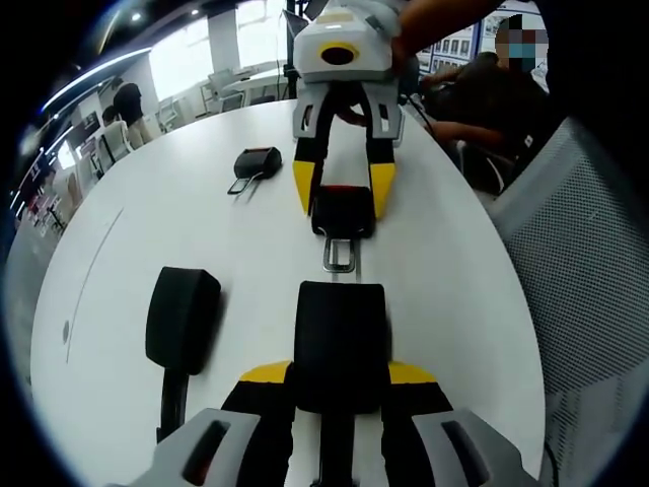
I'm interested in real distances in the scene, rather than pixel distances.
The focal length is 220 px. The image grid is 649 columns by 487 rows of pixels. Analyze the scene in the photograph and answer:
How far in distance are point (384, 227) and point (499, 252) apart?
12.4 centimetres

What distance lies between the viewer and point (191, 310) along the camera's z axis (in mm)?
115

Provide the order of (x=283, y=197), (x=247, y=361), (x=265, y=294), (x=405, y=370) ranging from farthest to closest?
1. (x=283, y=197)
2. (x=265, y=294)
3. (x=247, y=361)
4. (x=405, y=370)

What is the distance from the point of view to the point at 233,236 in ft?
0.602

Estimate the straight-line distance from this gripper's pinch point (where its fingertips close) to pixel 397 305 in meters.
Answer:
0.056

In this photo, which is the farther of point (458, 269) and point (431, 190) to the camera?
point (431, 190)

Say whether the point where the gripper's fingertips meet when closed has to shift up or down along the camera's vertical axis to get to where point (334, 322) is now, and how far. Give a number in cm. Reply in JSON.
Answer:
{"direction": "up", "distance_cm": 2.6}

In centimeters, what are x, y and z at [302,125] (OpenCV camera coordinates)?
(-2.9, -12.3, 16.6)

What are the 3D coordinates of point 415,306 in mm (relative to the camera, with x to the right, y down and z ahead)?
(58, 33, 144)

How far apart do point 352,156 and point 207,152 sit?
0.266m

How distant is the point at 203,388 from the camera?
0.109 m

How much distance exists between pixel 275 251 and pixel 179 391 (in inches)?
5.46

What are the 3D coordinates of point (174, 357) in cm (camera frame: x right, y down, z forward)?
(-10.3, 6.3, 9.9)

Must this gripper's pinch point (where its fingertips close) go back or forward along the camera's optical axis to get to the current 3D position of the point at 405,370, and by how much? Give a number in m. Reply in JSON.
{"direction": "back", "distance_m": 0.025}

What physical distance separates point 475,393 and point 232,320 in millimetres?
181

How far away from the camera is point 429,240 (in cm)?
17.7

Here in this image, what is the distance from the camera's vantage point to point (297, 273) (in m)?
0.161

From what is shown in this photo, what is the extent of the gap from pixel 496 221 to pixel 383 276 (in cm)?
17.4

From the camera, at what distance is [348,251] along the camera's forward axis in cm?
17.2

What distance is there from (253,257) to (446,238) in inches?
6.78

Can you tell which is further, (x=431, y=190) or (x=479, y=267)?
(x=431, y=190)

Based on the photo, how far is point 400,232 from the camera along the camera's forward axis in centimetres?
18.2

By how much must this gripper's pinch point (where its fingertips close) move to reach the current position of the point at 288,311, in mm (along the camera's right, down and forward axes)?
(-35, -23, 28)

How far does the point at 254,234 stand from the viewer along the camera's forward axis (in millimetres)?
184

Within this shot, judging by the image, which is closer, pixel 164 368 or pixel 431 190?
pixel 164 368

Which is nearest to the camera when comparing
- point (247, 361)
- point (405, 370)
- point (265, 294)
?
point (405, 370)

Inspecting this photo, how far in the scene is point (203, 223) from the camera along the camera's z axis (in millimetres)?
196
